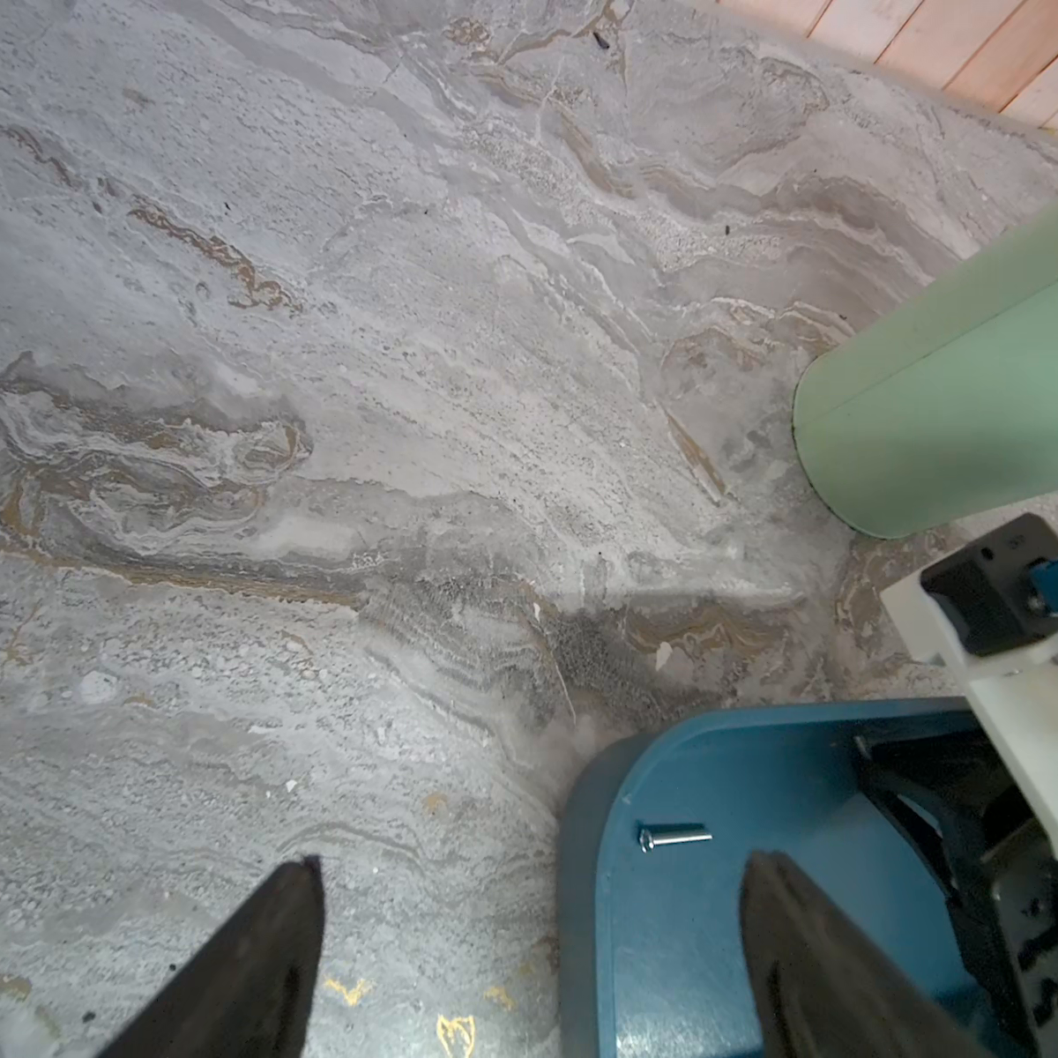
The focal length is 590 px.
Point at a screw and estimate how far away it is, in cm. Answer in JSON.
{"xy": [680, 831], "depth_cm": 24.1}
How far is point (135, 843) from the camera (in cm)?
19.1
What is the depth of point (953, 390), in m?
0.23
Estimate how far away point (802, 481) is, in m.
0.31
